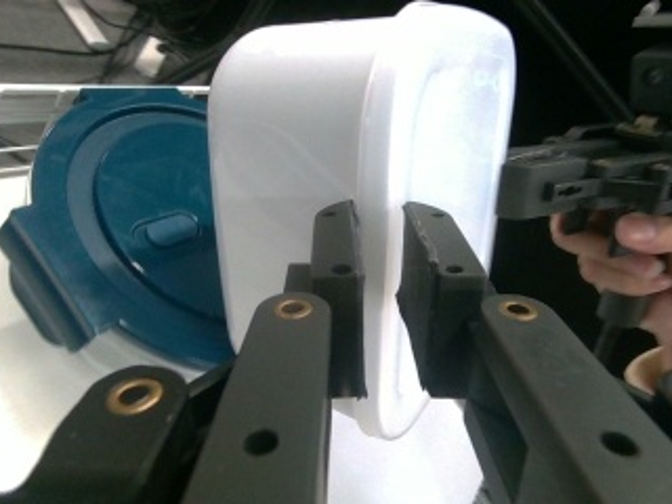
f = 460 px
nearer of the point at (166, 68) and the point at (250, 223):
the point at (250, 223)
distance from the container located at (324, 137) to the lid located at (129, 240):
8.6 cm
farthest of the lid located at (129, 240) and the container located at (324, 137):
the lid
the point at (150, 187) distance from lens:
19.0 cm
camera-to-point at (568, 156) distance:
20.3 cm
